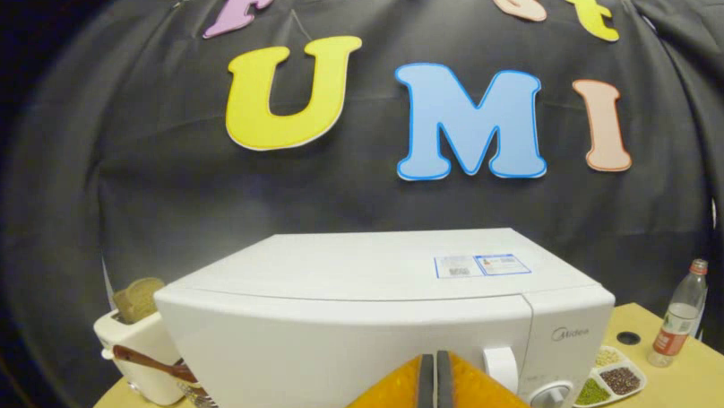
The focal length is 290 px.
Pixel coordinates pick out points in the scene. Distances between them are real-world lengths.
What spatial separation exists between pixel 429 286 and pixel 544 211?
20.55 inches

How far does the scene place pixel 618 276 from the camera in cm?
50.4

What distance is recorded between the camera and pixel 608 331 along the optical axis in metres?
0.379

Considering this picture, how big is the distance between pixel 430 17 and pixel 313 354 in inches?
34.05

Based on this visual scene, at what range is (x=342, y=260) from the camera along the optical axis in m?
0.321

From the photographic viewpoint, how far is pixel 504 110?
596mm

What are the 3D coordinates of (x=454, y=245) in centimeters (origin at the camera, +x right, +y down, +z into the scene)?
(11.6, 5.9, 34.3)

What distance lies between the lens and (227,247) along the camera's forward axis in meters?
0.642

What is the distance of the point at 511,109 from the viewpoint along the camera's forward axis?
0.594m

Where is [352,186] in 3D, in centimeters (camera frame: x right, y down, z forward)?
(-2.2, -4.5, 63.2)

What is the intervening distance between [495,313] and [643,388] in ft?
1.348

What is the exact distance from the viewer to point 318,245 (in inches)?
15.85

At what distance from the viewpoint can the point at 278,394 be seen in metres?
0.202

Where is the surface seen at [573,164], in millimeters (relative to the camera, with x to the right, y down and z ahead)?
(520, -129, 568)

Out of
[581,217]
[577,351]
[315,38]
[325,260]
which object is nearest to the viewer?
[577,351]

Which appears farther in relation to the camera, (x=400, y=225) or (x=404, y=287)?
(x=400, y=225)

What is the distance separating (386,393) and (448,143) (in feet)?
1.972

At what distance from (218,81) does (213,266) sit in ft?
1.993

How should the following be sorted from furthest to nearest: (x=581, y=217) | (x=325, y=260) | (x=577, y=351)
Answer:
(x=581, y=217) > (x=325, y=260) > (x=577, y=351)

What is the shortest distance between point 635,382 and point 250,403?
0.556 metres

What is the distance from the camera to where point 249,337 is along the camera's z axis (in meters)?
0.198

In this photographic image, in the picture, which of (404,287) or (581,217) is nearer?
(404,287)

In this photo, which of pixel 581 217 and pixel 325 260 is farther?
pixel 581 217
